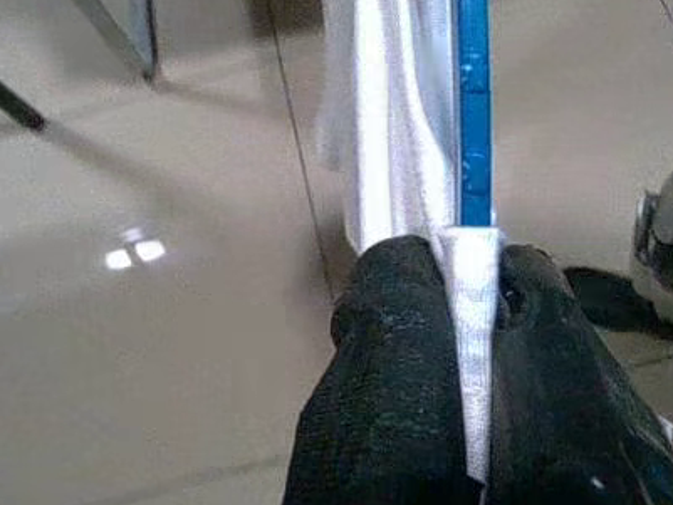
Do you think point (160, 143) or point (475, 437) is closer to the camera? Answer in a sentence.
From the camera's viewpoint, the closer of point (160, 143) and point (475, 437) is point (475, 437).

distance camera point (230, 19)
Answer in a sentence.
Looking through the camera, point (230, 19) is about 1.018 m away.

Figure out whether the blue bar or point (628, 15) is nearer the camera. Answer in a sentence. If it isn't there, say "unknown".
Depth-wise, of point (628, 15) and the blue bar, the nearer is the blue bar.

